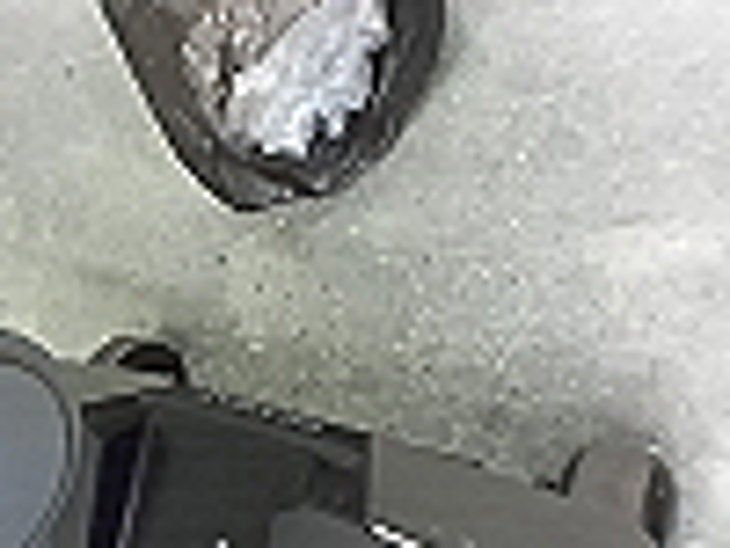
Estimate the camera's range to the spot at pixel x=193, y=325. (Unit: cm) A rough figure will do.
85

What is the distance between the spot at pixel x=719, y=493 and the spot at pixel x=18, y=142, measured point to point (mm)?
1050

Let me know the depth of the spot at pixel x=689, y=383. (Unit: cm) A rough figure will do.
56

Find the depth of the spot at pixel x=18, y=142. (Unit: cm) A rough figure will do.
104

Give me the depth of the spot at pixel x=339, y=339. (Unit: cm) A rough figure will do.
74

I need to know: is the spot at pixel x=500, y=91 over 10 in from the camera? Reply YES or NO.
YES

